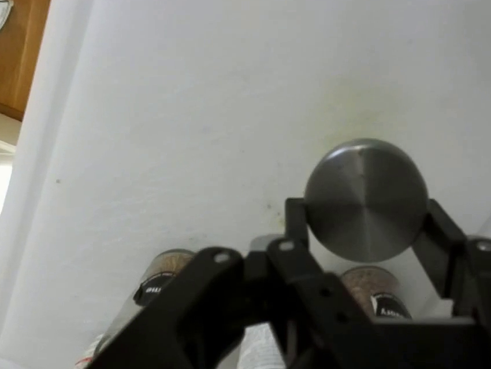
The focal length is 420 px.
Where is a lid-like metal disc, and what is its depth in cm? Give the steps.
Position in the image: (366, 188)
Opposite edges: (323, 158), (410, 245)
Span in pixels = sqrt((410 - 323)^2 + (245 - 158)^2) = 123 px
True span: about 4.4 cm
Depth = focal length * true span / span in pixels = 420 * 4.4 / 123 = 15.0 cm
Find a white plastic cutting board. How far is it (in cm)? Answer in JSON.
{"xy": [212, 73], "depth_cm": 22.4}
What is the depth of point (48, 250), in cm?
27.2
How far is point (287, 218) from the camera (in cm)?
14.5
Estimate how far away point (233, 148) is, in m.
0.24
